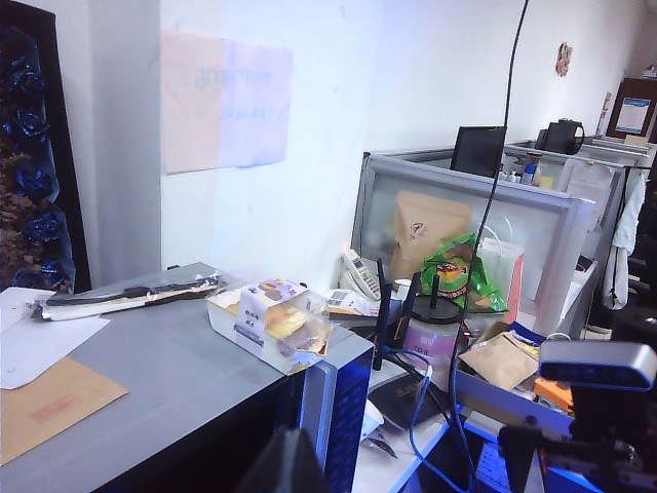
The lateral offset of the brown envelope near (52, 396) from the gripper fingertips is 0.230 m left.
To be level with the brown envelope near (52, 396), the gripper must still advance 0.215 m.
